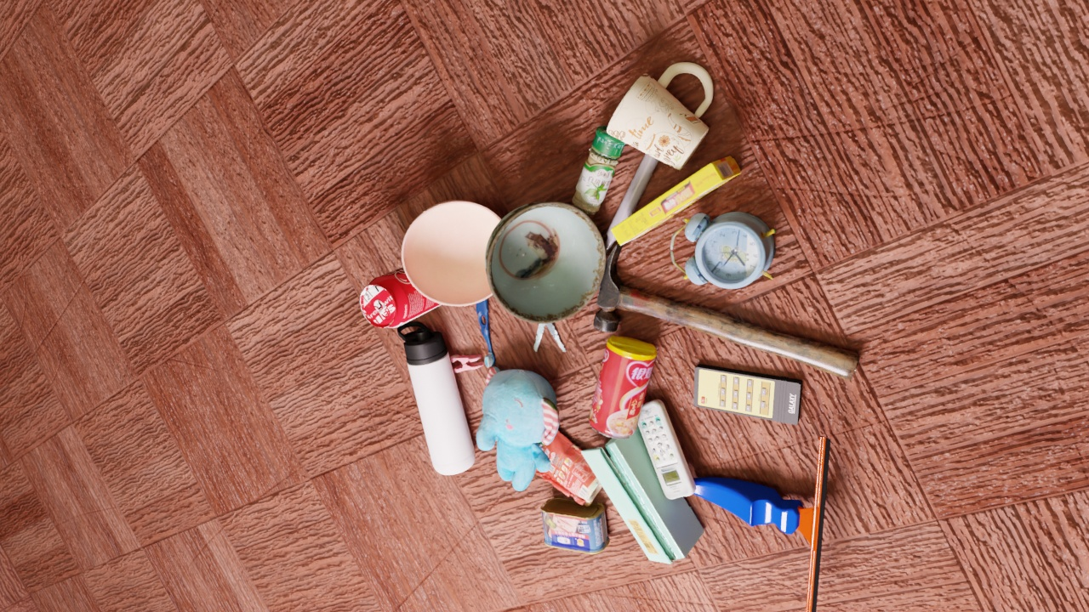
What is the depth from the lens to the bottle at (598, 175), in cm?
98.4
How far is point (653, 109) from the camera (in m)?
0.872
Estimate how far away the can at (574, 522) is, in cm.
116.3
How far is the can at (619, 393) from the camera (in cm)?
103.6
